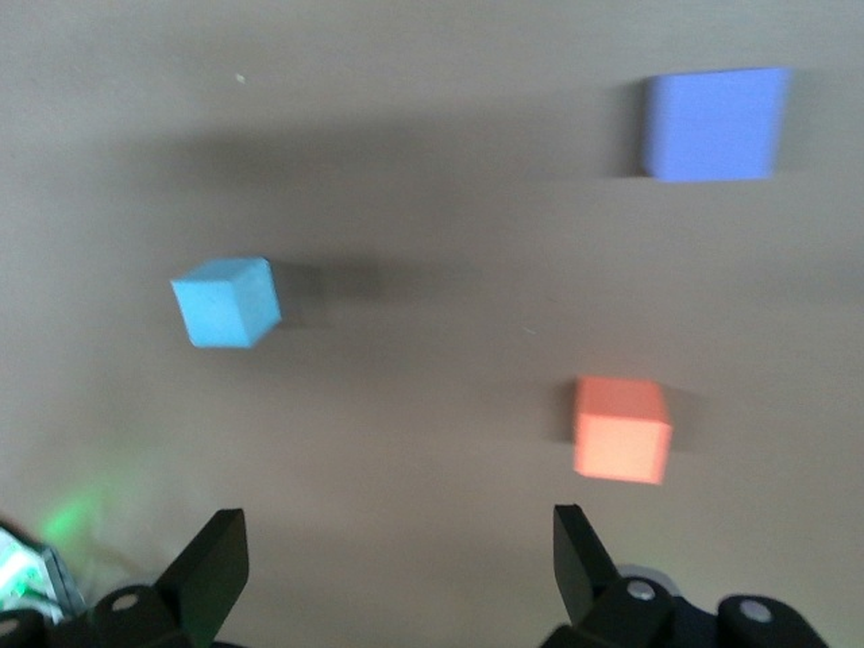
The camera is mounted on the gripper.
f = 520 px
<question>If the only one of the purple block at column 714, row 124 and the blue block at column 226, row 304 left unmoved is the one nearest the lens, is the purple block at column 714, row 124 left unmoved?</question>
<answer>yes</answer>
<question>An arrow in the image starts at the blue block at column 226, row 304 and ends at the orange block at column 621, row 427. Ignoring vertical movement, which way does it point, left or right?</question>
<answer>right</answer>
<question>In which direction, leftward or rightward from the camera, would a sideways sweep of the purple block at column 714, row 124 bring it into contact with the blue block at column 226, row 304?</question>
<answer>leftward</answer>
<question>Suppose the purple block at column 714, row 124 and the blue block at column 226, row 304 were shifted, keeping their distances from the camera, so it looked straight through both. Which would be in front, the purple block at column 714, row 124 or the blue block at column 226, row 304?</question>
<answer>the purple block</answer>
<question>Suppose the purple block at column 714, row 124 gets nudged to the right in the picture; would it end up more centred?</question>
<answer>no</answer>
